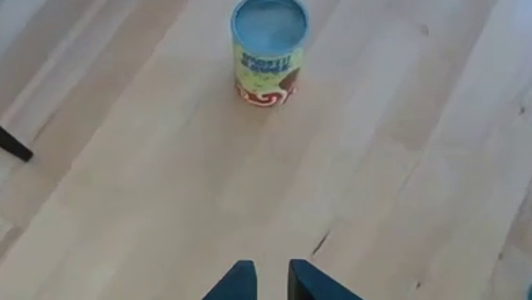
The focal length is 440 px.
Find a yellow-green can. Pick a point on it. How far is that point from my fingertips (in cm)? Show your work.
Where the fingertips would meet: pixel (266, 279), depth ≈ 11.0 cm
Yellow-green can: pixel (268, 19), depth ≈ 36.5 cm
Forward = object depth - fingertip depth = 36.5 - 11.0 = 25.5 cm
Right of the fingertips ≈ 2.6 cm
Down from the fingertips ≈ -17.0 cm
Straight-line distance = √(forward² + right² + down²) = √(25.5² + 2.6² + (-17.0)²) = 30.8 cm
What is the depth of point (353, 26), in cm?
45.1
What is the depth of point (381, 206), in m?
0.395
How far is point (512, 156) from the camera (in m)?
0.402
